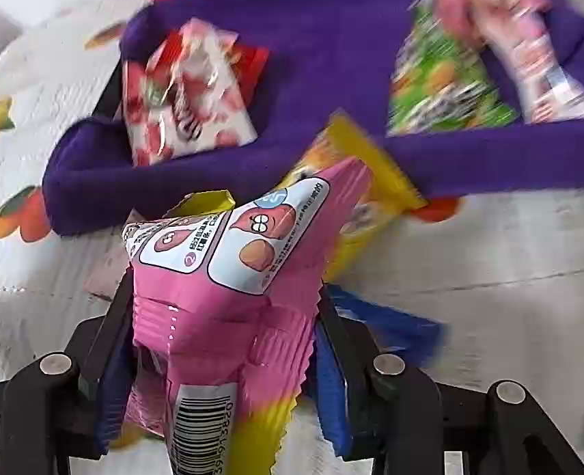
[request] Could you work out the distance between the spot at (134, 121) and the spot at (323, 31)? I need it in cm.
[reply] Approximately 15.3 cm.
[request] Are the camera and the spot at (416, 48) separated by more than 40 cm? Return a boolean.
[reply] false
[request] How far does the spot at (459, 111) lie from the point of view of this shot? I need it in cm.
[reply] It's roughly 18.9 cm from the lens.
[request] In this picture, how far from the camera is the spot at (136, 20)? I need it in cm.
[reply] It's about 29.9 cm away.
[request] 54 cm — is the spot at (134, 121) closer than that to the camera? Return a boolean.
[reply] true
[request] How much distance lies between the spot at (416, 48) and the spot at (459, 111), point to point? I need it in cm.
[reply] I get 4.0 cm.
